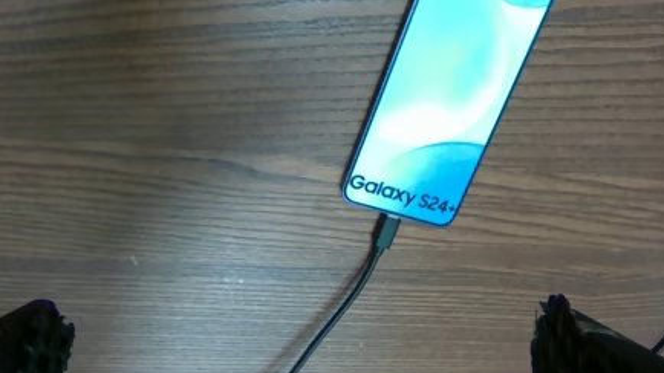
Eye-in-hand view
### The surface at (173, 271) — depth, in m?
That's 0.307 metres.

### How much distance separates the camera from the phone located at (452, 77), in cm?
Roughly 28.6 centimetres.

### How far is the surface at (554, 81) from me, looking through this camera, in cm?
I'd estimate 30.8 centimetres.

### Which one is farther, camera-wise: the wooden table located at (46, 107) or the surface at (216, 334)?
The surface at (216, 334) sits farther back.

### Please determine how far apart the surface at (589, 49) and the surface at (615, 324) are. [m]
~0.217 metres

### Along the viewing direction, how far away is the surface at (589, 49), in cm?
It's 30.5 centimetres away.

